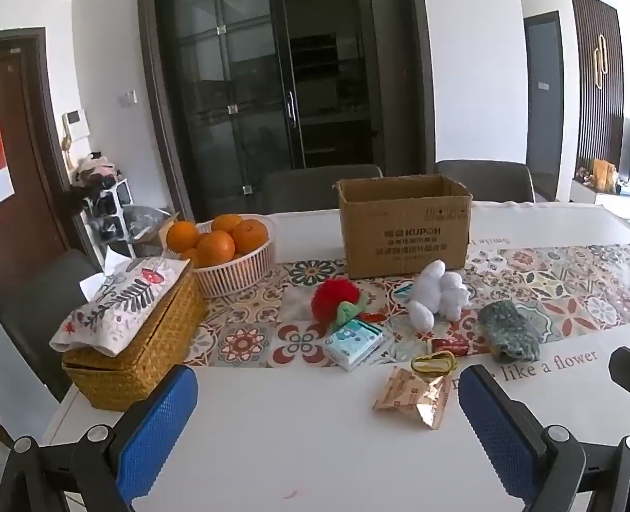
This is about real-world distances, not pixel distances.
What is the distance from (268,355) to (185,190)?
170.5 centimetres

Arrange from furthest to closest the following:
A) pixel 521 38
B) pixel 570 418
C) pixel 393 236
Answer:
pixel 521 38
pixel 393 236
pixel 570 418

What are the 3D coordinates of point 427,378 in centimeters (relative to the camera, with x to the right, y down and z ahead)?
(12.9, 14.1, 32.9)

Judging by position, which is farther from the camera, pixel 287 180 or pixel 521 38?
pixel 521 38

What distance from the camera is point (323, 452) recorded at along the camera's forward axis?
0.985 ft

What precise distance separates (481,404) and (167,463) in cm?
37.5

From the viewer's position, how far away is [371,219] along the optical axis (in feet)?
1.716

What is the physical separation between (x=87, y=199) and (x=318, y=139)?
152.2 cm

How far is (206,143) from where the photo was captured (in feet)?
5.762

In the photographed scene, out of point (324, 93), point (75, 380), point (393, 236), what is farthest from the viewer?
point (324, 93)

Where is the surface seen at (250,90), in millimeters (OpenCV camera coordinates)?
(-366, -937, 1585)

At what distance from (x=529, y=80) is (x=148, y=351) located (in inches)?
185.44

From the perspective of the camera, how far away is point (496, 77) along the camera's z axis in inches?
51.78

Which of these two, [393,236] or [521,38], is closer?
[393,236]

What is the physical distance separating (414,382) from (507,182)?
86.1 centimetres

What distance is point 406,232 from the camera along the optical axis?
1.751ft

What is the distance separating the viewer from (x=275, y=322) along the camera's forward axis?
0.511 meters

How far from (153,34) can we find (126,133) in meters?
0.643

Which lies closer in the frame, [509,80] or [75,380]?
[75,380]

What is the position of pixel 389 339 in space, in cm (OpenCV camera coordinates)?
(10.8, 12.1, 44.1)

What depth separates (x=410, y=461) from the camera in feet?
0.895

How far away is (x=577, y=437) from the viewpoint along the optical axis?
0.755 ft

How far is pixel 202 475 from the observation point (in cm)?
28.2
